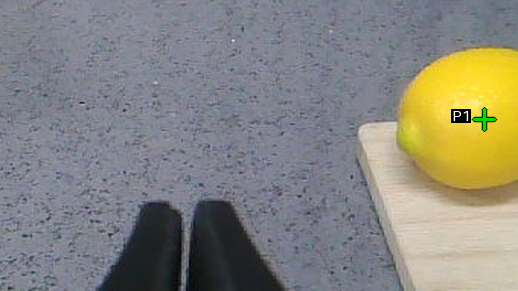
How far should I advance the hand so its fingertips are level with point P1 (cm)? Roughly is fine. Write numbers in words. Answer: Twenty-one centimetres
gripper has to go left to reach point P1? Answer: No
